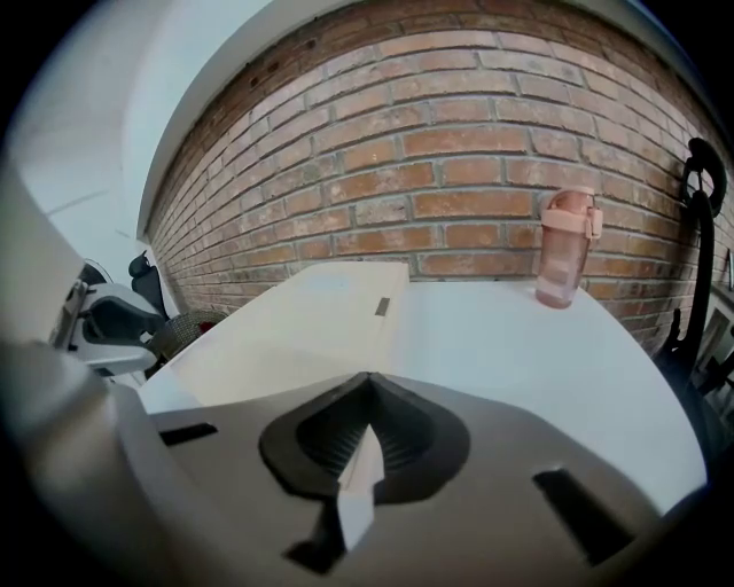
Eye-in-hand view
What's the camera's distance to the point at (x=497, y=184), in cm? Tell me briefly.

The point at (x=497, y=184) has a depth from the camera of 23.9 centimeters.

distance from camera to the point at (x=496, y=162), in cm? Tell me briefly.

The camera is separated from the point at (x=496, y=162) by 22.2 centimeters.

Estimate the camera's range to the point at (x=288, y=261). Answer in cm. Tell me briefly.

The depth of the point at (x=288, y=261) is 46.9 centimeters.

